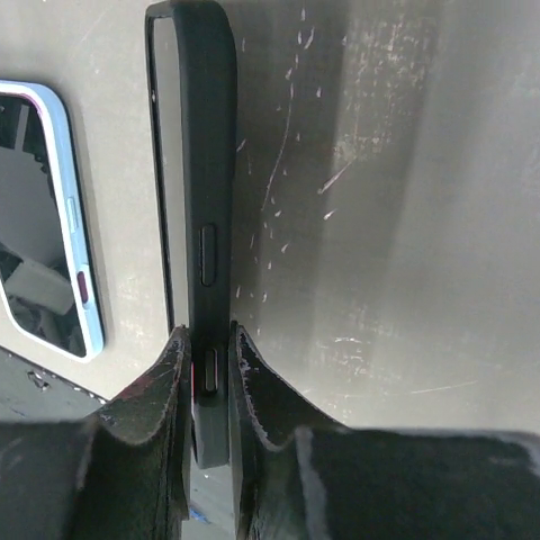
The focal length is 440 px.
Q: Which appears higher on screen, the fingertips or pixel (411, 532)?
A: The fingertips
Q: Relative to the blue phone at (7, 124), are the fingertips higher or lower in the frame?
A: Lower
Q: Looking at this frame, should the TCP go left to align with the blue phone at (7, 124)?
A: Yes
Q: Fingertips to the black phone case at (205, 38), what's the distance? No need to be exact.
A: Roughly 9 cm
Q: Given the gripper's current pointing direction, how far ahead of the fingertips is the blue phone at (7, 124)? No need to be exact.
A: Roughly 10 cm
